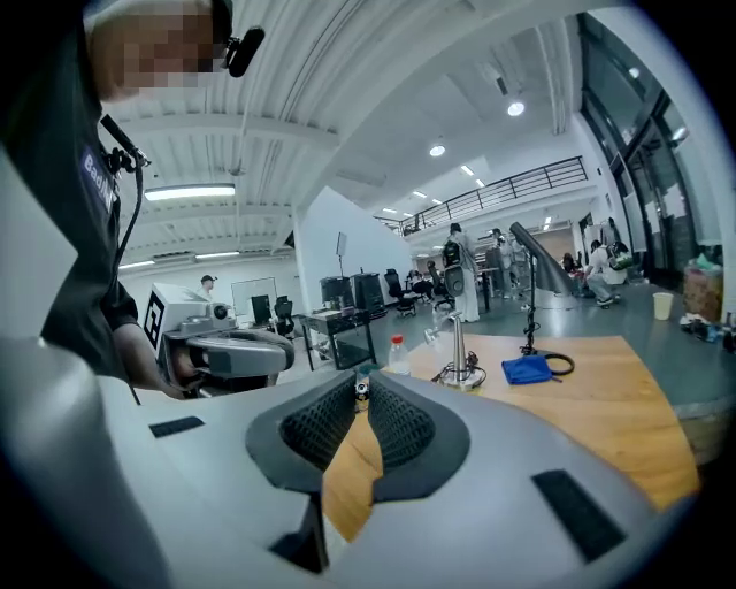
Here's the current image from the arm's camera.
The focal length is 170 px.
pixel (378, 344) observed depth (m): 2.578
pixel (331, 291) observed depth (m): 3.176
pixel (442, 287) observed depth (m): 3.713
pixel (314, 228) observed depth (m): 3.187
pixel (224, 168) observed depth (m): 1.588
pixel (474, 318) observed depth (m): 2.355
